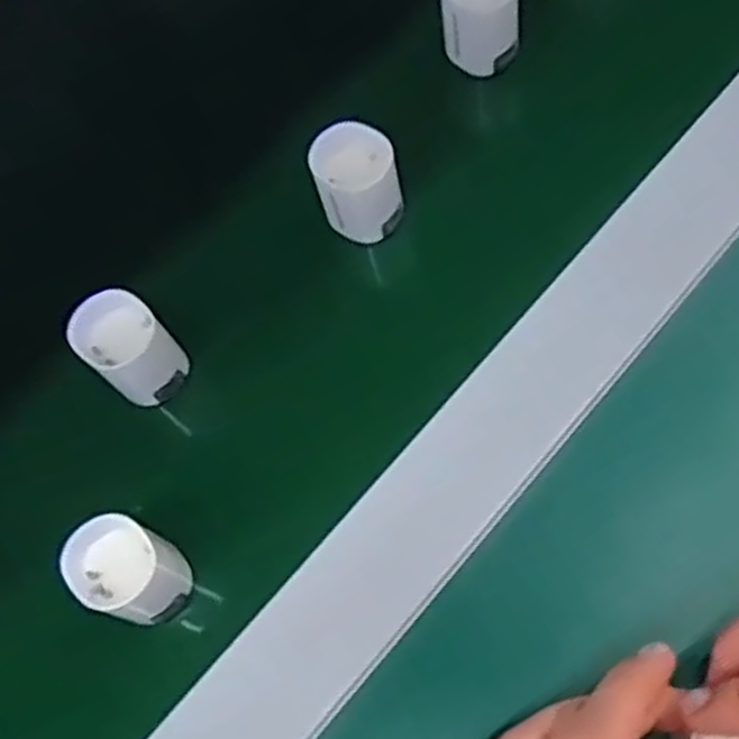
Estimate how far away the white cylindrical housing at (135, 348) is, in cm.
31.9
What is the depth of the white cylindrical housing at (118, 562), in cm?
29.3
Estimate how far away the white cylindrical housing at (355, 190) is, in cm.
33.4
